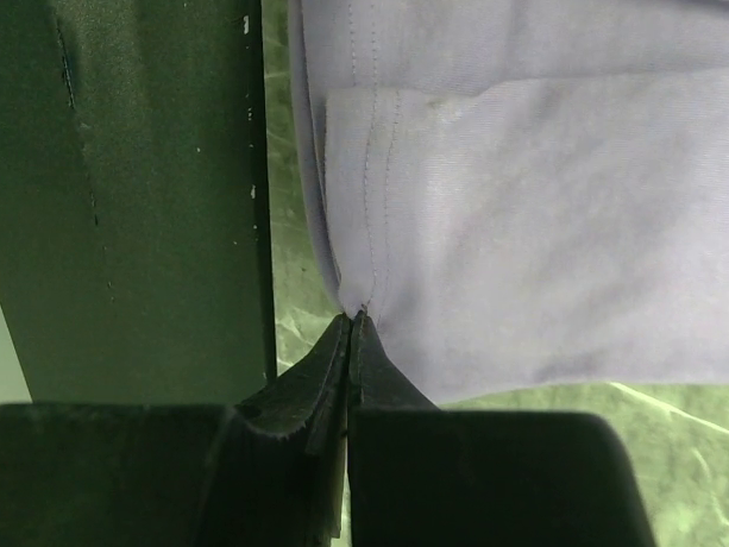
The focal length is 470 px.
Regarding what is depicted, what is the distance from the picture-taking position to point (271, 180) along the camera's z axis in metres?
0.163

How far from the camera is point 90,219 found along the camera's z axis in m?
0.175

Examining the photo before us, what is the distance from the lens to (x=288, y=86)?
149 mm

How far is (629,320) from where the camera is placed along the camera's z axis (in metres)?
0.158

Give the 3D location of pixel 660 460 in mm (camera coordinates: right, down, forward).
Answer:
(119, 75, 185)

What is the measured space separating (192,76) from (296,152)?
0.041 meters

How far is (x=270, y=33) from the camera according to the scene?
14.4 cm

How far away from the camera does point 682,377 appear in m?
0.167

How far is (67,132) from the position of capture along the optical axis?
0.162 metres

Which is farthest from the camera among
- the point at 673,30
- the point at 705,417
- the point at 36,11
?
the point at 705,417

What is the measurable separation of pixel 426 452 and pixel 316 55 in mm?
134

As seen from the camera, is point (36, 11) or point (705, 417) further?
point (705, 417)

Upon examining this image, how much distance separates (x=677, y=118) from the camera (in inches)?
5.19

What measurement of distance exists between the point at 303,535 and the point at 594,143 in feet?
0.426

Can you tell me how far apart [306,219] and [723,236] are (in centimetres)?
13.5

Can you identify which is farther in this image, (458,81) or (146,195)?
(146,195)

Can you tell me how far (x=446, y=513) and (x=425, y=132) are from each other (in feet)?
0.420

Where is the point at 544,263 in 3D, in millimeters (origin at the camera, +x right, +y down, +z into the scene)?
(60, -3, 155)

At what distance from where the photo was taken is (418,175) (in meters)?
0.148

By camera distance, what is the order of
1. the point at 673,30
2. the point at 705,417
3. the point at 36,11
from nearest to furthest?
1. the point at 673,30
2. the point at 36,11
3. the point at 705,417

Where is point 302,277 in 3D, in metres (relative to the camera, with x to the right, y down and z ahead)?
(-0.023, 0.002, 0.176)

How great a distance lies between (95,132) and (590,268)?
174 mm
